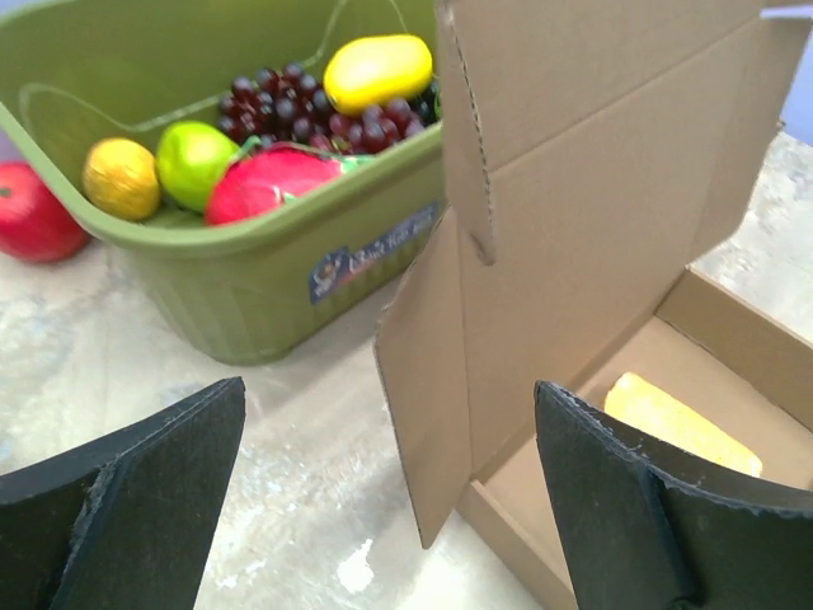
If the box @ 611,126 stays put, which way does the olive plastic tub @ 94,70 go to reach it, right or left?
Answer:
right
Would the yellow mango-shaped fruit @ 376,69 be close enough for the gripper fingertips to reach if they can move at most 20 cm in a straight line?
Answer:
no
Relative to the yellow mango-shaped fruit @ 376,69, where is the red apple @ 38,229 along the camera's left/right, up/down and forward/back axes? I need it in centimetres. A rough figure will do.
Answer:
left 26 cm, down 15 cm, back 5 cm
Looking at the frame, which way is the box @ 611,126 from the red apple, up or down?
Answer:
up
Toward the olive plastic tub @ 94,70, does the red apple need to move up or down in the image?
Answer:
up
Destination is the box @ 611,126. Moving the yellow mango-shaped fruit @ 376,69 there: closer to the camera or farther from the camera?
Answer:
closer
